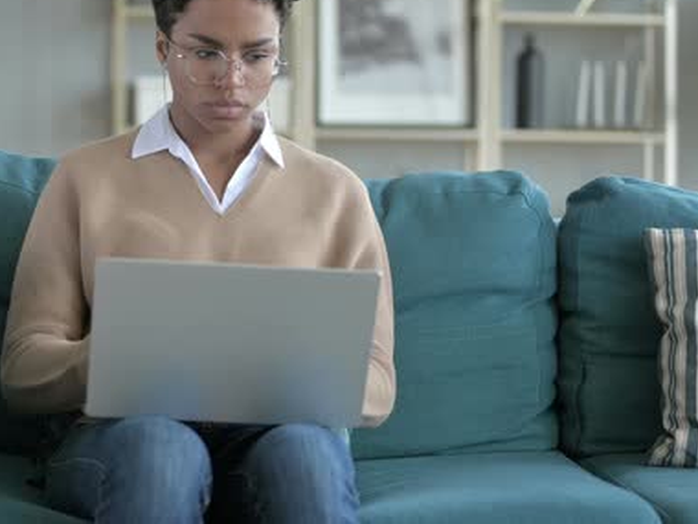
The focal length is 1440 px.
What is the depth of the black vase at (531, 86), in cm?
495.7
